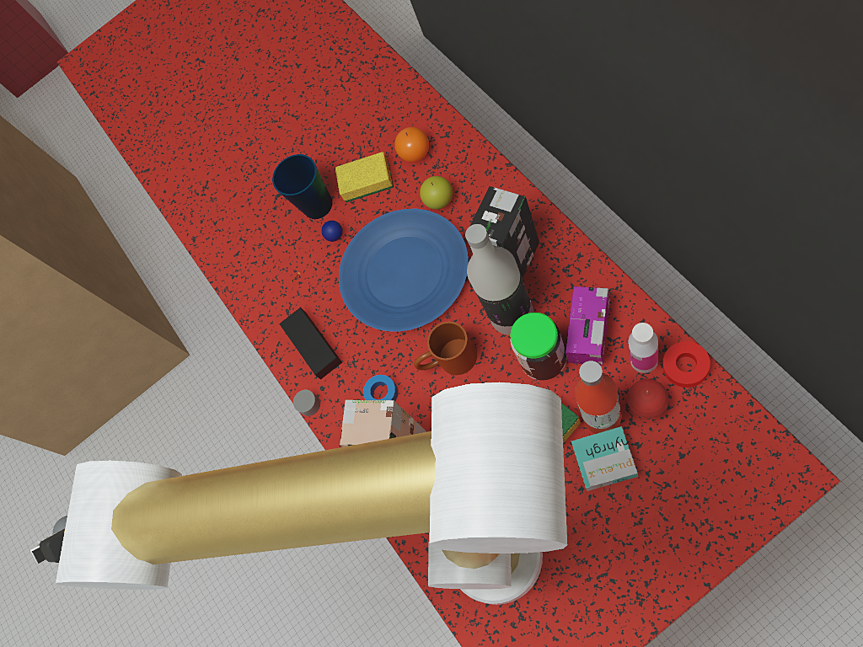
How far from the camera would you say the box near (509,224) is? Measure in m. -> 1.29
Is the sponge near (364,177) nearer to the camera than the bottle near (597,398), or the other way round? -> bottle
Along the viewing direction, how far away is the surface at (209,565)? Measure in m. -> 2.16
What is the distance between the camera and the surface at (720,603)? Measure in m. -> 1.82
